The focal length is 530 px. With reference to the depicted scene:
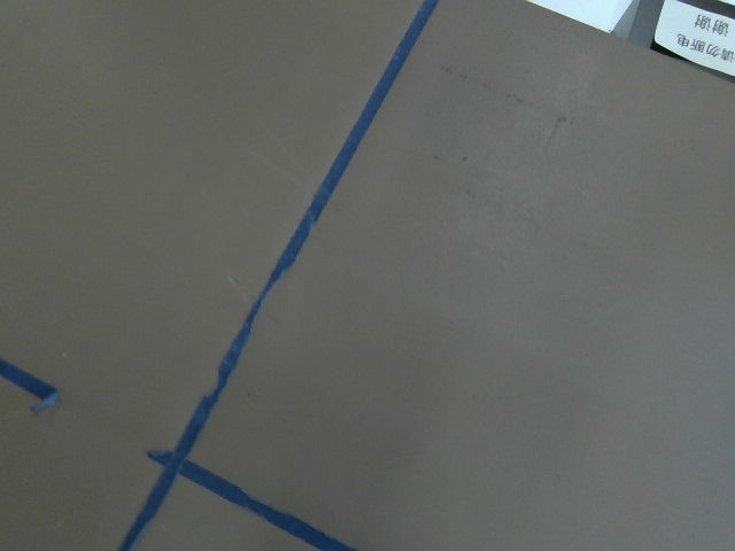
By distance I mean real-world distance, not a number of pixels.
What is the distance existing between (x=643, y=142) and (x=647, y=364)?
15.3cm

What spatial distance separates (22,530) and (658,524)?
39.1 centimetres

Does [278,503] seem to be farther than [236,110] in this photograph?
No

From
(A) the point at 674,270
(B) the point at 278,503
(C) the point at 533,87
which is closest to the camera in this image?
(B) the point at 278,503

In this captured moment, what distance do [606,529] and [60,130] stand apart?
1.485 ft

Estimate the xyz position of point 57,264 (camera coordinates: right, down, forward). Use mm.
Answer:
(-211, -6, 360)

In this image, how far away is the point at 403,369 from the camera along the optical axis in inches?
13.50

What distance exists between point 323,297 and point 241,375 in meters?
0.073

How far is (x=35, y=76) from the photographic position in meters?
0.390

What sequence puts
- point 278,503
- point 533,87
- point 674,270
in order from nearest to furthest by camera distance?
point 278,503 → point 674,270 → point 533,87

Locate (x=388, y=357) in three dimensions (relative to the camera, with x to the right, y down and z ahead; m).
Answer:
(0.013, 0.055, 0.345)

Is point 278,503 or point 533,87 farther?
point 533,87

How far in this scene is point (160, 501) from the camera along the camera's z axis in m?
0.329

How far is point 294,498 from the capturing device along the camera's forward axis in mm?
328

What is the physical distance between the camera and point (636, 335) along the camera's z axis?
345 millimetres

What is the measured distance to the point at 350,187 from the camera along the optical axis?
1.208 ft

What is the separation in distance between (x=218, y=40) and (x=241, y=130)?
0.075 m

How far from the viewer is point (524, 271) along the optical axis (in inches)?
13.95

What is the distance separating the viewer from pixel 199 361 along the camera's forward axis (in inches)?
13.61

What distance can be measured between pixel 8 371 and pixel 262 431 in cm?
17.2

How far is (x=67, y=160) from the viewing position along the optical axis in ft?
1.234

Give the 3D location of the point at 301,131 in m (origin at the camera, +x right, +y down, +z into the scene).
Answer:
(-0.048, -0.101, 0.377)

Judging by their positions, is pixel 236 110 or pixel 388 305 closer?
pixel 388 305
